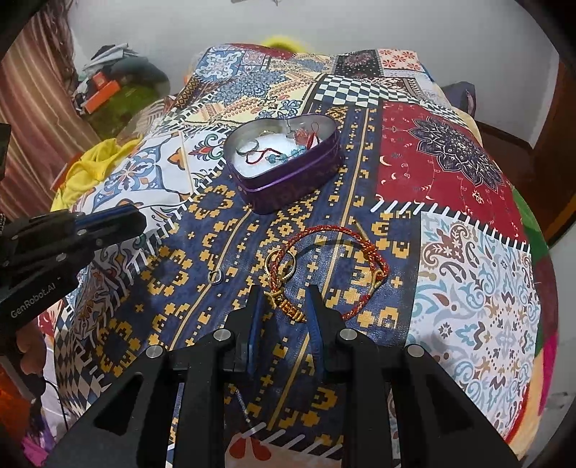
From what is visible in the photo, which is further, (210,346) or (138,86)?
(138,86)

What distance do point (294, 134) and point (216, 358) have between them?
0.595 feet

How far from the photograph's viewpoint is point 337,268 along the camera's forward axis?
123mm

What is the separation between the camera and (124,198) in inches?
7.00

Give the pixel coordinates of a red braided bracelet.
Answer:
[346,266]

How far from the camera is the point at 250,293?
0.355 feet

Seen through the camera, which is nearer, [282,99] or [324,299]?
[324,299]

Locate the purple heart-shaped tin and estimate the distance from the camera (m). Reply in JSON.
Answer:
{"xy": [288, 187], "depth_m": 0.151}

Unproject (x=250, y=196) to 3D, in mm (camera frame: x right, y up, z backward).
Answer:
(-21, 29, -150)

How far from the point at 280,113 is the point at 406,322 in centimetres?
25.2

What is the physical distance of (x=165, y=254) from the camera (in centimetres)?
15.7

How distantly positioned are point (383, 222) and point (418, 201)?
34 millimetres

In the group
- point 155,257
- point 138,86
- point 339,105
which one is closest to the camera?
point 155,257

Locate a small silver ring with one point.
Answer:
(215,276)

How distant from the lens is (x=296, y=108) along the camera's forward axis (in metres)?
0.24

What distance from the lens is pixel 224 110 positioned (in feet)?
0.87

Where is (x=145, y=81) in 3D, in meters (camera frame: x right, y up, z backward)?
(-1.007, 1.171, -1.115)

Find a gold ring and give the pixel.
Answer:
(282,265)

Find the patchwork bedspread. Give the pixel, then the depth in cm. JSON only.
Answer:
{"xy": [450, 162], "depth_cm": 14.8}

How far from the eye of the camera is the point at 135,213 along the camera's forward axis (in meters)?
0.13

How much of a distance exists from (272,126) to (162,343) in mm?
203

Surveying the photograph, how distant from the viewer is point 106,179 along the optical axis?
218 mm
